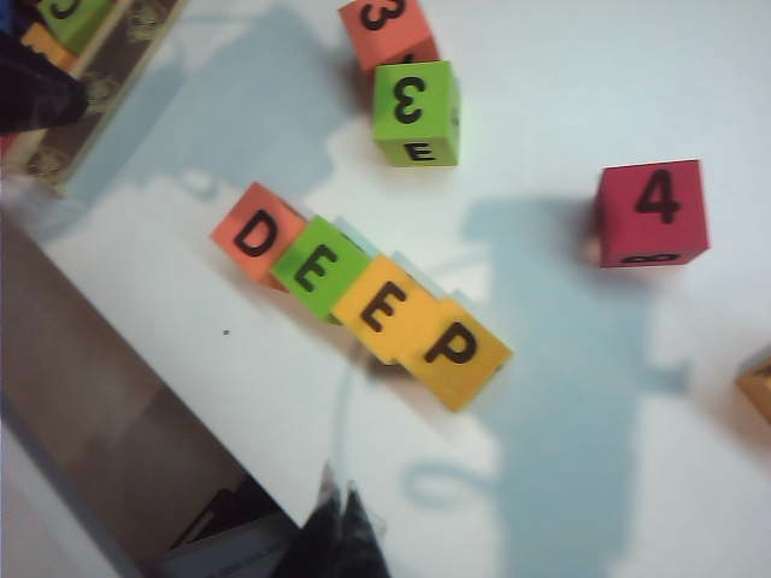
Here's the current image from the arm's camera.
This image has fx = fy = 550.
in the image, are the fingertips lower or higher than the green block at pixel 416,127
lower

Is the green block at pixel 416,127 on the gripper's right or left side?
right

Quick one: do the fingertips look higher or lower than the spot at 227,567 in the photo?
higher

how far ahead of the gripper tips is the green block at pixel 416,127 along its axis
0.288 meters

